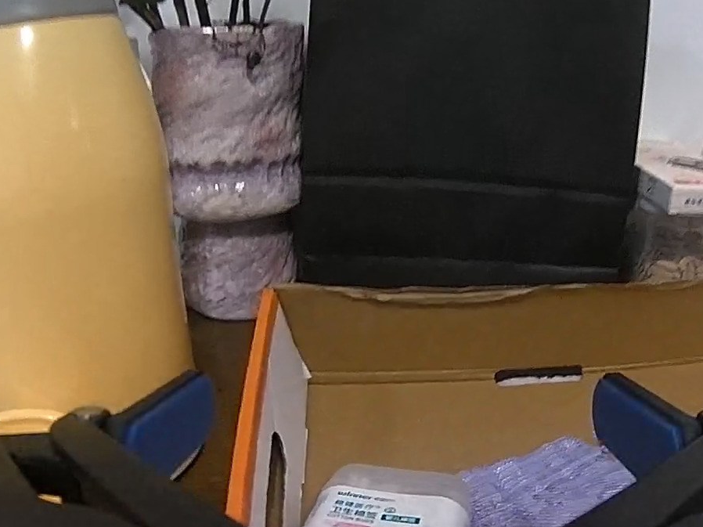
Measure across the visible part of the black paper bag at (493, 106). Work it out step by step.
Physical size ≈ 25.2 cm
Opposite edges: (302, 92), (640, 117)
Size in pixels = sqrt((640 - 302)^2 + (117 - 92)^2) = 339 px
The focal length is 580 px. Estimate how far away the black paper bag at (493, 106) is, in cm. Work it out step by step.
Distance = focal length * physical size / size in pixels = 580 * 25.2 / 339 = 43.1 cm
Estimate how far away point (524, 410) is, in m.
0.329
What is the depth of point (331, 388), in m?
0.336
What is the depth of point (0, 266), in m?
0.211
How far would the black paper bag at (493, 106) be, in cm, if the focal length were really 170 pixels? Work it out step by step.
Distance = focal length * physical size / size in pixels = 170 * 25.2 / 339 = 12.6 cm
